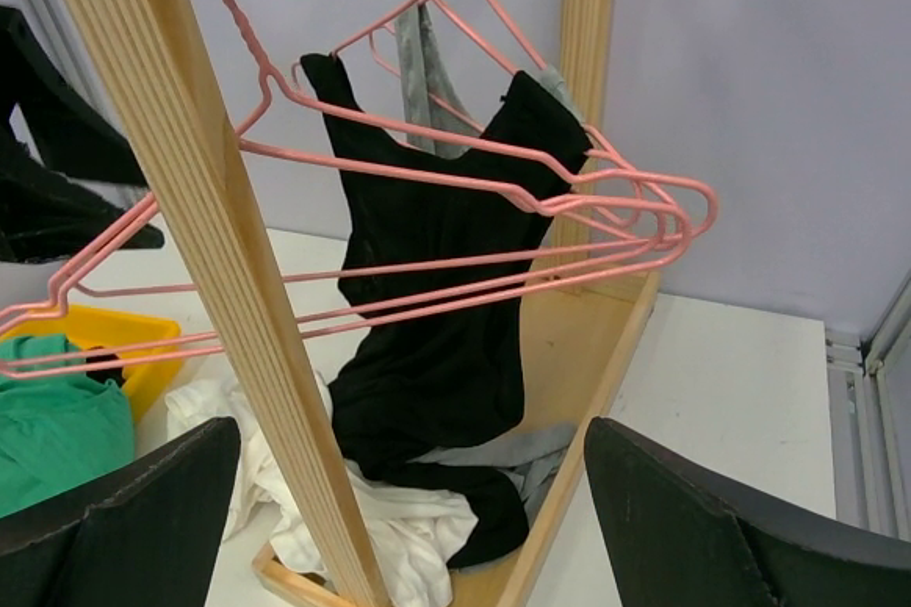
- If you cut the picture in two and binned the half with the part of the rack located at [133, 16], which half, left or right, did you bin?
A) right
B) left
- B
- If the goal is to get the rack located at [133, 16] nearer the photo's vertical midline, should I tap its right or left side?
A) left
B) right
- A
